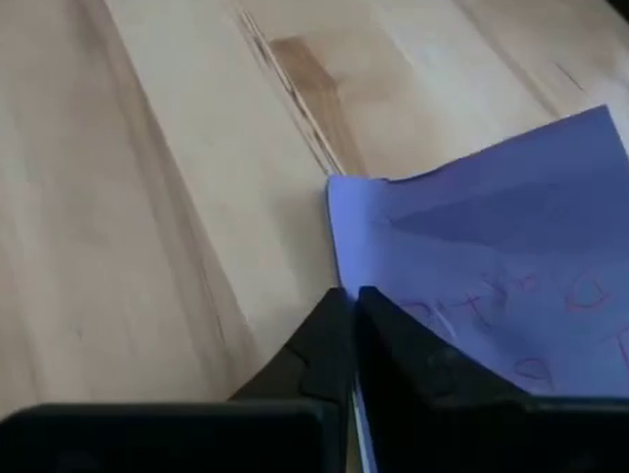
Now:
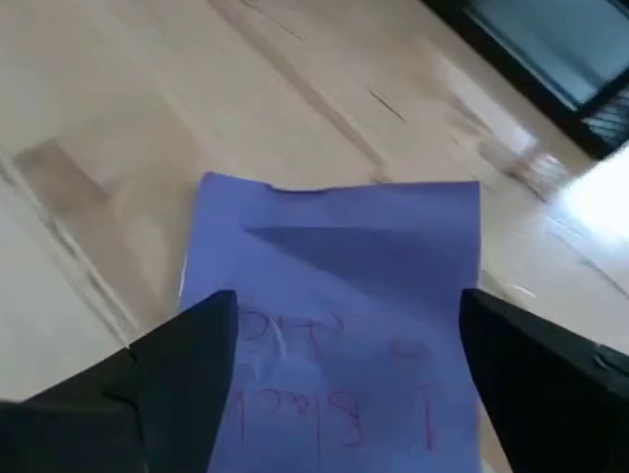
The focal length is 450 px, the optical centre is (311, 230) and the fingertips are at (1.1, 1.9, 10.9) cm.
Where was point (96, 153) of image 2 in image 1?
[328, 51]
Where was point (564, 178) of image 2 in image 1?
out of view
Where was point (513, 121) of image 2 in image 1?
out of view
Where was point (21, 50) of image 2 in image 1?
out of view
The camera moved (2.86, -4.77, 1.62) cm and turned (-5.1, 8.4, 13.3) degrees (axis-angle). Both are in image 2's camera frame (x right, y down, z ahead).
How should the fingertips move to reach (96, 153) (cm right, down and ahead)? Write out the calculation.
Same point in image 1: (328, 51)
Lens distortion: small
Without the rotation = (328, 51) rotated by (5.1, -8.4, -13.3) degrees = (213, 9)
Shift in y = 9 - 153 = -144 px
Pixels from centre = 9 - 230 = -221 px
Depth = (focal length * move down - pixels from centre * move ahead) / shift = (450 * (-4.77) - (-221) * 1.62) / (-144) = (-2146.5 - (-358.02)) / (-144) = -1788.48 / (-144) = 12.4 cm
Right of the camera = (x - centre x) * depth / focal length = (96 - 311) * 12.4 / 450 = -5.9 cm
Down from the camera = (y - centre y) * depth / focal length = (153 - 230) * 12.4 / 450 = -2.1 cm
Offset = (right, down, depth) - fingertips = (-5.9, -2.1, 12.4) - (1.1, 1.9, 10.9) = (-7.0, -4.0, 1.5) cm
Between the fingers? no
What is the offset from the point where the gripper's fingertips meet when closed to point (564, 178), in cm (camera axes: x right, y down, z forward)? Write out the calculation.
Same point in image 1: out of view, so can't triangulate
Estimated depth: about 16.1 cm
Right of the camera = (x - centre x) * depth / focal length = (564 - 311) * 16.1 / 450 = 9.1 cm
Down from the camera = (y - centre y) * depth / focal length = (178 - 230) * 16.1 / 450 = -1.9 cm
Offset = (right, down, depth) - fingertips = (9.1, -1.9, 16.1) - (1.1, 1.9, 10.9) = (8.0, -3.8, 5.2) cm
Between the fingers? no
